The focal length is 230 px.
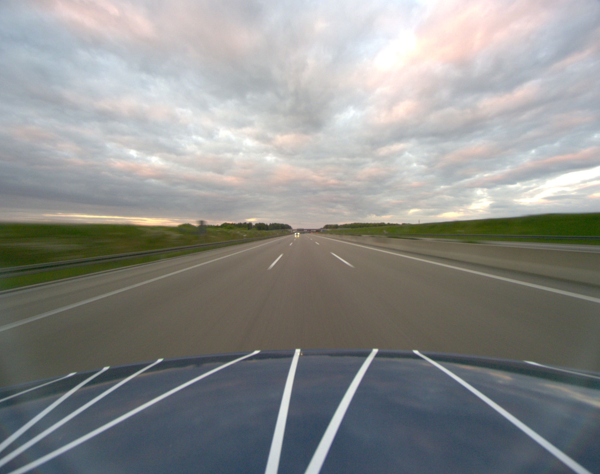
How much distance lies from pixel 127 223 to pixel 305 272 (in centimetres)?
1872

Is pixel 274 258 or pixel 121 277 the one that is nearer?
pixel 121 277

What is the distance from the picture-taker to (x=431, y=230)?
53297mm

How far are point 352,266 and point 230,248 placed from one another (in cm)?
1846

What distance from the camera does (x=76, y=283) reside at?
854cm

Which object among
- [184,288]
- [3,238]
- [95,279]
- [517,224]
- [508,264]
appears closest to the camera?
[184,288]

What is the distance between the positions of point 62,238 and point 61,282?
7204mm

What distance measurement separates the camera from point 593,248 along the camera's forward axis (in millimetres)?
17795

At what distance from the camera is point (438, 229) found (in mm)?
50638

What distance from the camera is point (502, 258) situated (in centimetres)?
810

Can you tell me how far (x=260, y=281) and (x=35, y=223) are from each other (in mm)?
14834

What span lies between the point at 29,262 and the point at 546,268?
1977 cm

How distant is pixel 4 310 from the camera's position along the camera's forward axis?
5550 mm

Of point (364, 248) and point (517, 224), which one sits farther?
point (517, 224)

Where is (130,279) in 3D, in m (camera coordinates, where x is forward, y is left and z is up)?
(8.91, 6.64, -1.67)

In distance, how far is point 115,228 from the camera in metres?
18.1

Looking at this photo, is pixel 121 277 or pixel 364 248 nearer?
pixel 121 277

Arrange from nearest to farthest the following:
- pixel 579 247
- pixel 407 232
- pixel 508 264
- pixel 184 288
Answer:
pixel 184 288 < pixel 508 264 < pixel 579 247 < pixel 407 232

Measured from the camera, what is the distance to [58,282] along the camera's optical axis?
841cm

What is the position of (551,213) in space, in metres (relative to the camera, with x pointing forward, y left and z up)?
(31.22, -33.97, 3.20)

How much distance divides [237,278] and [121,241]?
45.7ft

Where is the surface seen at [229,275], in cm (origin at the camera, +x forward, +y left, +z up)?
(925, 285, -154)

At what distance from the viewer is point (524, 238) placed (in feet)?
84.9
